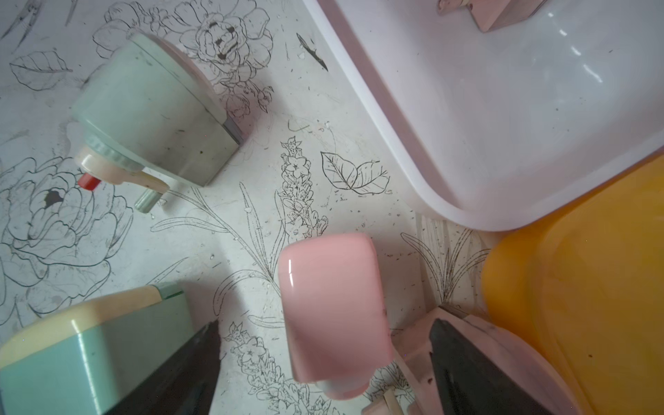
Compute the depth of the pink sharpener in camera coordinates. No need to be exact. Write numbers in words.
Twelve centimetres
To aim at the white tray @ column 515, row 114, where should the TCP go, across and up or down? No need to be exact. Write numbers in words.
Right: eighteen centimetres / up: six centimetres
